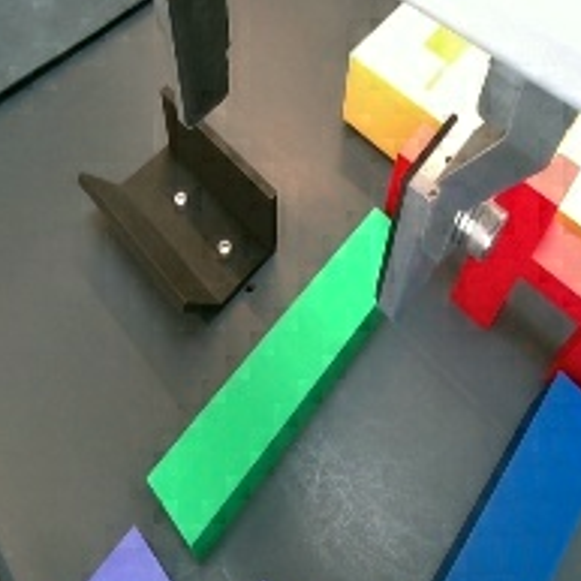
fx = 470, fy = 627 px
Q1. How far is the dark fixture at (185, 215) from where the picture was taken?
A1. 36 cm

Q2. Tell me the distance from the camera to the surface at (194, 434).
A2. 25 cm

Q3. Please tell me the depth of the surface at (70, 326) as seen from the camera.
A3. 32 cm

Q4. How much is the distance from the surface at (194, 434) to the dark fixture at (185, 215)?
A4. 15 cm

Q5. Say the depth of the surface at (576, 233).
A5. 31 cm

